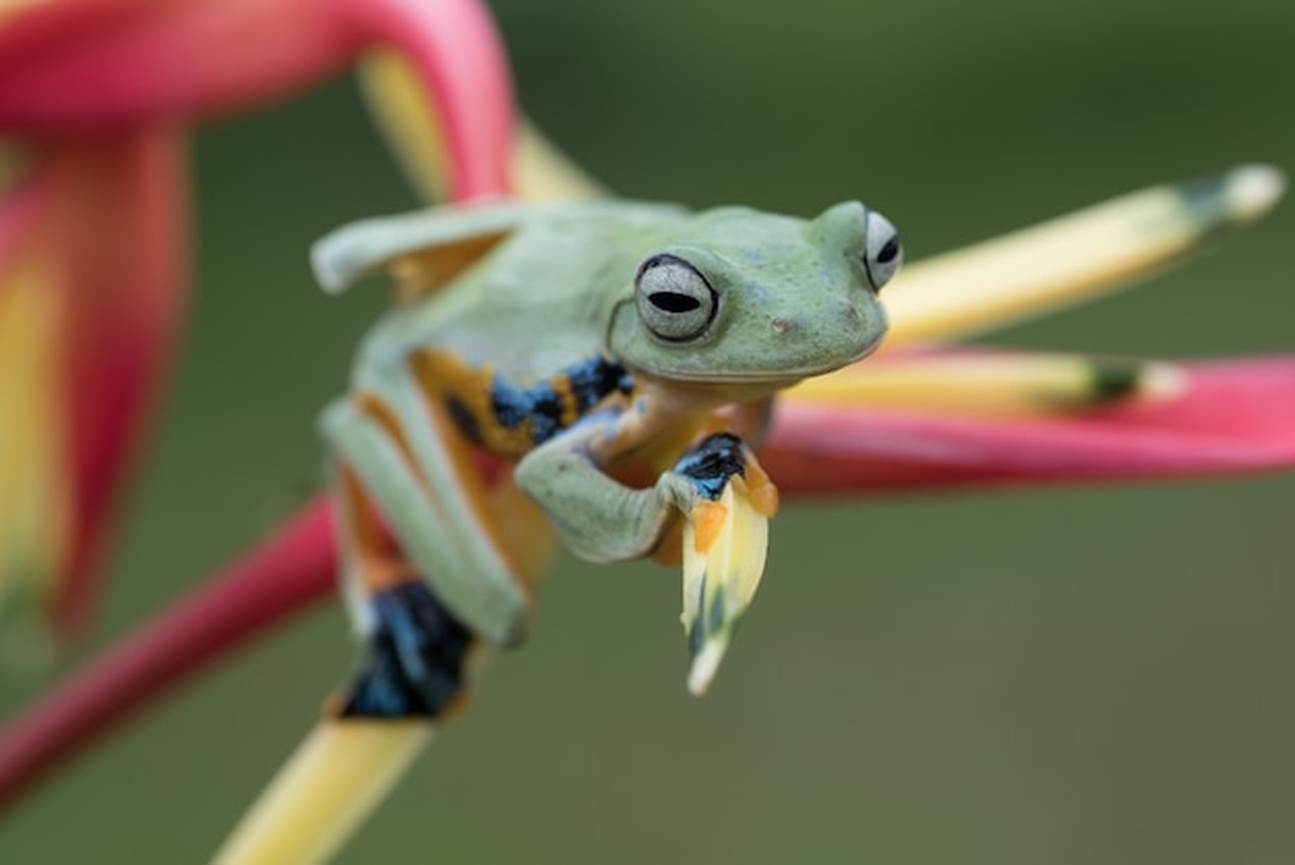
Operator: Give the depth of the green tree frog relative to the camera. No need to be exact.
Robot: 274 mm
